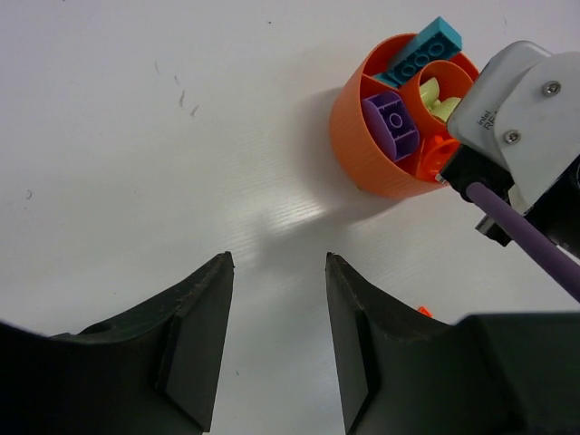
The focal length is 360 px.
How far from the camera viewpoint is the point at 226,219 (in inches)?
13.82

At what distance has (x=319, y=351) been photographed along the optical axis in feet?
1.166

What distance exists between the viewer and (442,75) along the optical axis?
32.3cm

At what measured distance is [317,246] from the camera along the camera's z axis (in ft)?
1.223

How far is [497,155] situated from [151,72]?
334 mm

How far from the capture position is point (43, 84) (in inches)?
12.79

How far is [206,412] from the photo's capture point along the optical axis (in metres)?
0.106

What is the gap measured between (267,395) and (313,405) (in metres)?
0.047

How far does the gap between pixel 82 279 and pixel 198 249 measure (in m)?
0.102

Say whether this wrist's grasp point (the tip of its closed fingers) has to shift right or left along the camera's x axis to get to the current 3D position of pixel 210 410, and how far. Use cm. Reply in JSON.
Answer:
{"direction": "left", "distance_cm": 2.0}

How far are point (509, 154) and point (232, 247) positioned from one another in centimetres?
26.3

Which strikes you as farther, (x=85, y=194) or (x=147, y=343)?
(x=85, y=194)

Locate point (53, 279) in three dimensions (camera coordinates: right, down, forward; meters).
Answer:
(-0.206, 0.053, 0.302)

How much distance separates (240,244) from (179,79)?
7.08 inches

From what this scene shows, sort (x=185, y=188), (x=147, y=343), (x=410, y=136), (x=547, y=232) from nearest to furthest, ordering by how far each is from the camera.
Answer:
(x=147, y=343) < (x=547, y=232) < (x=410, y=136) < (x=185, y=188)

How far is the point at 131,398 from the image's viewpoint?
0.202 feet

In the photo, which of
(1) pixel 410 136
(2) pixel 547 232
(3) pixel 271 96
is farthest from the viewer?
(3) pixel 271 96

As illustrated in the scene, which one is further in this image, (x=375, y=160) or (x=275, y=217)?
(x=275, y=217)

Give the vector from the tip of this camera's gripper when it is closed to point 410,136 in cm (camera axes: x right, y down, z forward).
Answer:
(10.9, -9.0, 16.1)

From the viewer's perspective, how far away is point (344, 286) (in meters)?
0.102

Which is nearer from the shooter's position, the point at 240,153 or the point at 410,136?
the point at 410,136

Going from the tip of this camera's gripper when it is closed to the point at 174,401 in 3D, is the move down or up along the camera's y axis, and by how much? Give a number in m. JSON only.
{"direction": "down", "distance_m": 0.023}

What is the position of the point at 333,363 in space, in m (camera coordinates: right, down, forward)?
(0.041, 0.147, 0.358)

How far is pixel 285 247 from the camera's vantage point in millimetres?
363

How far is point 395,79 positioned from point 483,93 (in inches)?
8.23

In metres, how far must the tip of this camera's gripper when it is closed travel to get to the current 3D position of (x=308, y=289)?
0.222

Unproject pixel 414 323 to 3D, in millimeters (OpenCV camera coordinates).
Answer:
(25, 22, 74)
